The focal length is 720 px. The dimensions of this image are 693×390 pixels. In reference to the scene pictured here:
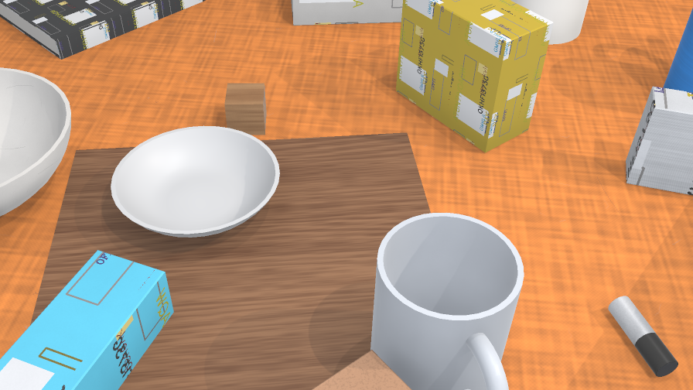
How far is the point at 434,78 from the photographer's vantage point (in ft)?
1.893

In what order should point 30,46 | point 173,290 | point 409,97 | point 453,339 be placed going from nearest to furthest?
point 453,339, point 173,290, point 409,97, point 30,46

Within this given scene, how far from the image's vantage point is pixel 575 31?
0.693 meters

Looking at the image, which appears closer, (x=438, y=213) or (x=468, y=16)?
(x=438, y=213)

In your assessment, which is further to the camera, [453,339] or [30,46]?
[30,46]

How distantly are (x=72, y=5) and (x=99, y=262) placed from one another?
36.9 centimetres

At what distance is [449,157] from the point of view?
55.9cm

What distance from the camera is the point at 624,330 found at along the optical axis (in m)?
0.431

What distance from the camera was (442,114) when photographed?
58.8cm

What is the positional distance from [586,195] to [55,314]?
0.368 metres

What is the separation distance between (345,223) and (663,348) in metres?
0.214

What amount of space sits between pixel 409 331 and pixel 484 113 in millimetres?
246

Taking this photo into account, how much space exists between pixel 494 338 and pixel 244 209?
0.705 feet

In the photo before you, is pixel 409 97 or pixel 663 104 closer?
pixel 663 104

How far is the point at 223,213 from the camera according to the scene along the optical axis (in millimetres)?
501

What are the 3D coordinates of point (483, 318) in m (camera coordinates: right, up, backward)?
(0.064, -0.057, -0.336)

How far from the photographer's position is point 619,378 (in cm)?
41.2

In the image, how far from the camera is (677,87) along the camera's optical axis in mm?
602

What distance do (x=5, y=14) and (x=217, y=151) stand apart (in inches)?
12.59

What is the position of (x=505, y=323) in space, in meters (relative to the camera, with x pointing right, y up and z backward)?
(0.078, -0.063, -0.353)

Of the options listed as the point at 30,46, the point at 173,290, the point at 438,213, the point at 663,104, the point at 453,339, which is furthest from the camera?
the point at 30,46

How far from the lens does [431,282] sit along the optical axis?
42.1 cm

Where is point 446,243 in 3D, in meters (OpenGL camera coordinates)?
(0.055, -0.027, -0.399)
